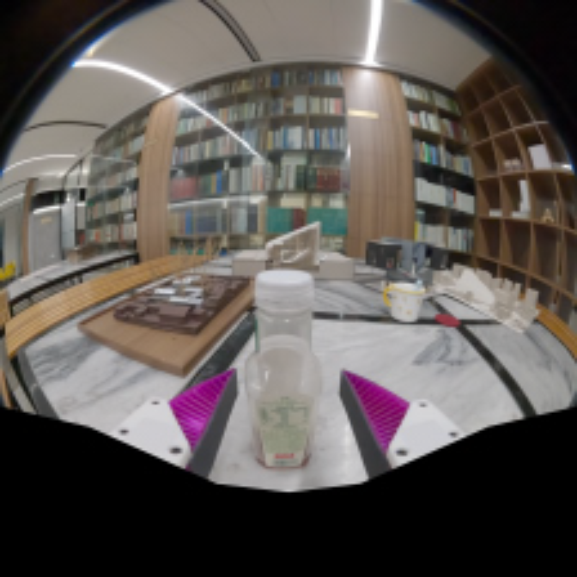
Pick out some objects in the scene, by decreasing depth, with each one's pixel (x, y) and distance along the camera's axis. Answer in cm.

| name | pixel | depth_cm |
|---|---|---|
| wooden bookshelf | [261, 153] | 222.6 |
| wooden board | [382, 191] | 211.8 |
| wooden bookshelf | [418, 137] | 197.6 |
| white architectural model | [300, 248] | 103.8 |
| red object | [446, 320] | 54.4 |
| white yellow mug | [405, 300] | 53.8 |
| brown architectural model | [181, 305] | 52.5 |
| wooden board | [173, 354] | 36.8 |
| clear plastic bottle | [282, 377] | 15.5 |

